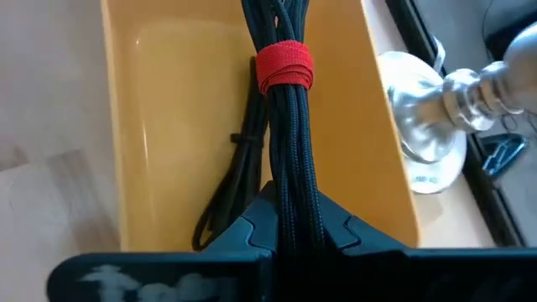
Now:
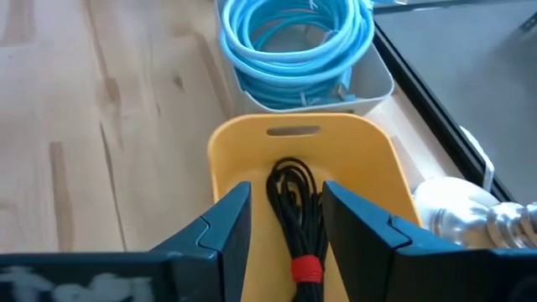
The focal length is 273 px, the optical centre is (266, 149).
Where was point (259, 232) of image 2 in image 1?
[179, 103]
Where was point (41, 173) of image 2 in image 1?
out of view
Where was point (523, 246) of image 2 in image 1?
[476, 111]
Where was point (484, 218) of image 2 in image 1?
[439, 89]
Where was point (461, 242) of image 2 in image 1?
[411, 117]
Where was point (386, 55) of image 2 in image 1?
out of view
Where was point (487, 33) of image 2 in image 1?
out of view
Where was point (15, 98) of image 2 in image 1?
out of view
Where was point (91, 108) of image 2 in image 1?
out of view
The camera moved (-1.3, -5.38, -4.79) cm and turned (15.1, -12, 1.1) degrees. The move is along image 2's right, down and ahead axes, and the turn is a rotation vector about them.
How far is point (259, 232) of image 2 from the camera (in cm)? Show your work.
Match in image 1: (179, 103)
Lens distortion: small
With the camera's turn undone = (179, 103) rotated by (-15.1, 12, -1.1) degrees = (239, 177)
Parallax in y = 177 - 232 = -55 px
Pixels from centre = 177 - 149 = 28 px
Depth = (focal length × move down - pixels from centre × move ahead) / parallax = (273 × (-5.38) - 28 × (-4.79)) / (-55) = (-1468.74 - (-134.12)) / (-55) = -1334.62 / (-55) = 24.3 cm
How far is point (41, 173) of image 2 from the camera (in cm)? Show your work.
Match in image 1: out of view, so can't triangulate
Estimated depth ≈ 23.2 cm
